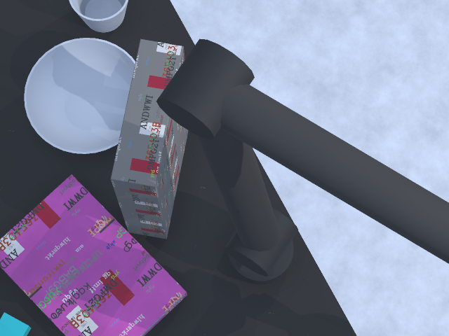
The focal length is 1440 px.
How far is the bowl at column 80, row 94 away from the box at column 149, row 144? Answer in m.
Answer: 0.36 metres
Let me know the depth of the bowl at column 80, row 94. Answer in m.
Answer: 2.13 metres
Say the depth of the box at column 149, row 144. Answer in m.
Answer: 1.80 metres
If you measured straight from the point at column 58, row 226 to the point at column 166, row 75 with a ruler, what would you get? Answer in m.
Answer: 0.35 metres
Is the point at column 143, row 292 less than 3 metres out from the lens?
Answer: Yes
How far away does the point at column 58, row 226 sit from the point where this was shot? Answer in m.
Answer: 2.05 metres
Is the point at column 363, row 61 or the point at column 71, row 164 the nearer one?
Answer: The point at column 71, row 164
